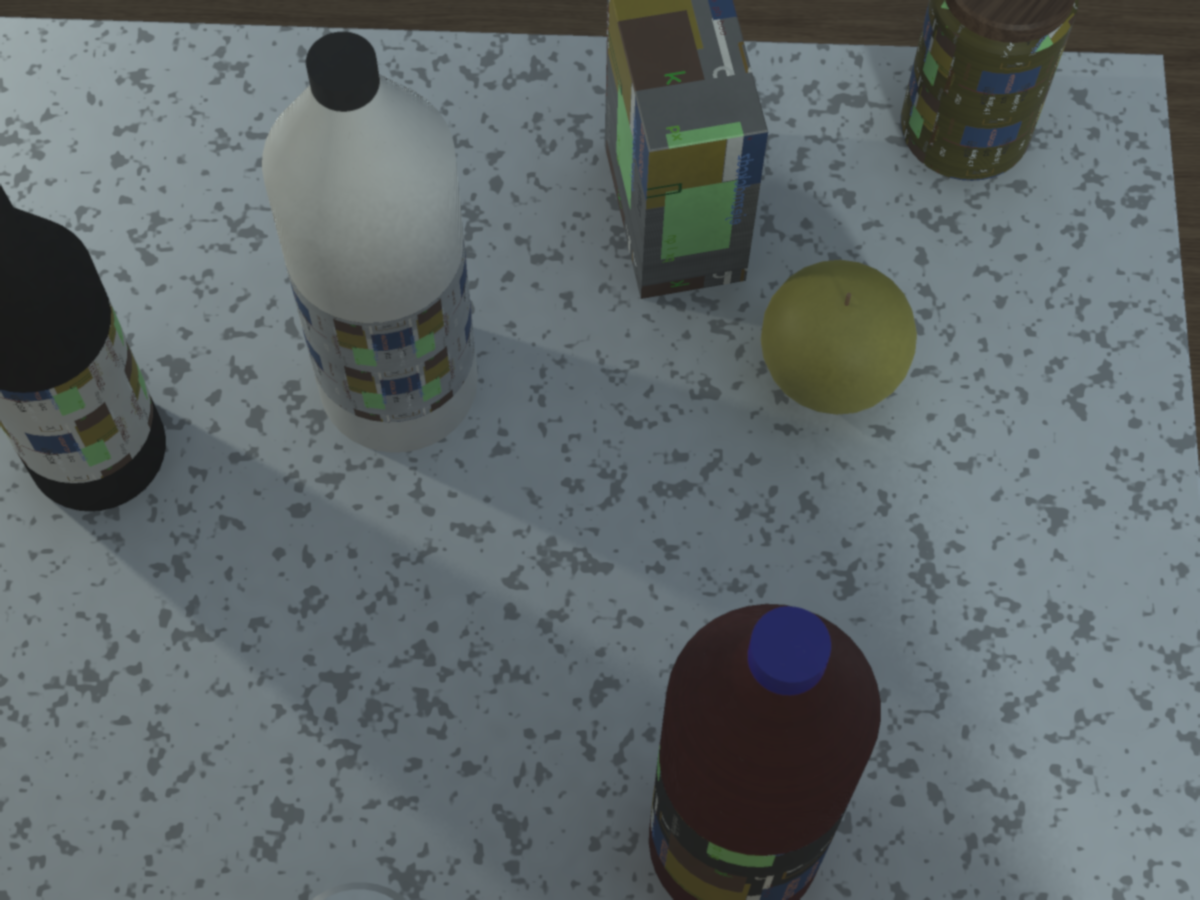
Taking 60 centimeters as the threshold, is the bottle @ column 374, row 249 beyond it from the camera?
yes
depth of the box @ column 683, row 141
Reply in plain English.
The box @ column 683, row 141 sits 106.3 centimeters from the camera.
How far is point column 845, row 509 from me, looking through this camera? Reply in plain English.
The range from the camera to point column 845, row 509 is 115.6 centimeters.
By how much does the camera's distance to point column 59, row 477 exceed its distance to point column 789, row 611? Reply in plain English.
The distance from the camera to point column 59, row 477 exceeds that to point column 789, row 611 by 30.6 centimeters.
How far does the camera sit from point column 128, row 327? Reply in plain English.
The depth of point column 128, row 327 is 119.6 centimeters.
